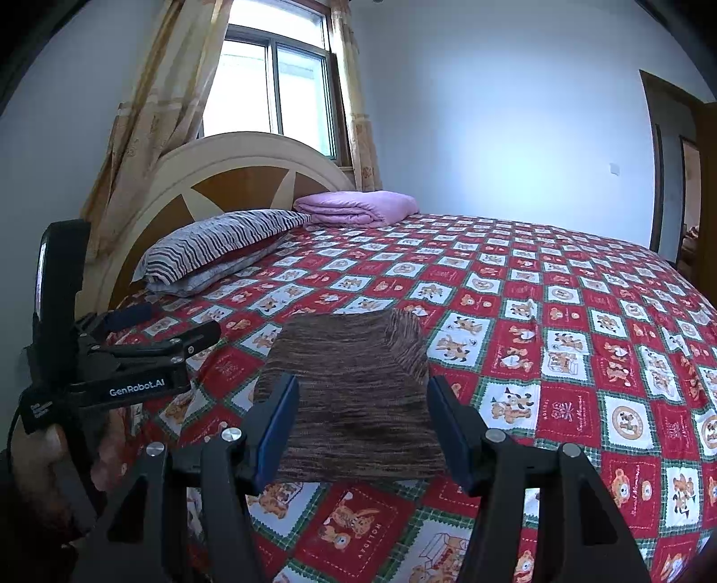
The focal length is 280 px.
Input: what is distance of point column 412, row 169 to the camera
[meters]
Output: 2.16
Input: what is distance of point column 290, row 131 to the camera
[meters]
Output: 1.42
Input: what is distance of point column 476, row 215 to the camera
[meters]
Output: 2.05
